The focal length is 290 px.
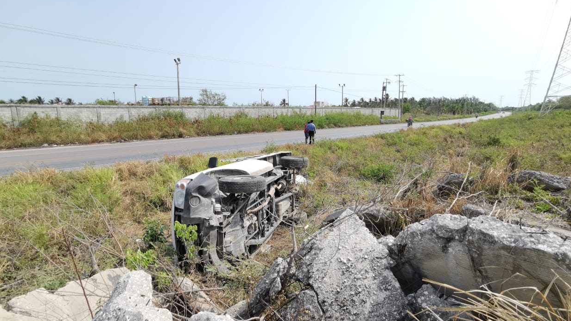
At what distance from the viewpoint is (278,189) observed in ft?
19.5

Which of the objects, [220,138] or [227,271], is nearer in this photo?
[227,271]

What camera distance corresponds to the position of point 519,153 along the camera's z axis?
8894 millimetres

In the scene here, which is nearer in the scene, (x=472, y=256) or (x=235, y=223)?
(x=472, y=256)

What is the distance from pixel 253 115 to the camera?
29.8 m

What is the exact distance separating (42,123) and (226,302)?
1931cm

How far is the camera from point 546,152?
1158 centimetres

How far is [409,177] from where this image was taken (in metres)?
6.24

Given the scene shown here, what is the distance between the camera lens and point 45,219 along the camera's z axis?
17.3 ft

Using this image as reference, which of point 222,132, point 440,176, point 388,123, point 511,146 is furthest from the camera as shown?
point 388,123

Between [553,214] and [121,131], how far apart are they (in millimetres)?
20717

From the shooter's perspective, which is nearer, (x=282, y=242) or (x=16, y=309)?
(x=16, y=309)

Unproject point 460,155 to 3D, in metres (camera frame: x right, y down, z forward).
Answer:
(7.72, -0.22, 12.65)

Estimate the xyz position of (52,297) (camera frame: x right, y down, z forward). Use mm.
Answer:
(-2752, 1619, 3436)

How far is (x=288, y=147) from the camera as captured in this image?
45.7 feet

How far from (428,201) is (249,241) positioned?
2.83m

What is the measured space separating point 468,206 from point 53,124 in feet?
69.1

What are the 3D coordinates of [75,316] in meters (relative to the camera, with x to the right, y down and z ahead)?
(-2.31, 1.72, 3.20)

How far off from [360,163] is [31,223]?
1003cm

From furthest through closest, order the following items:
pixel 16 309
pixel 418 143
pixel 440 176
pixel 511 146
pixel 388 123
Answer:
pixel 388 123
pixel 418 143
pixel 511 146
pixel 440 176
pixel 16 309

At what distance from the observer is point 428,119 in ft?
204

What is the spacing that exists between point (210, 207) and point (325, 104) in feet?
199

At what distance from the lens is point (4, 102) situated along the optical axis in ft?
112
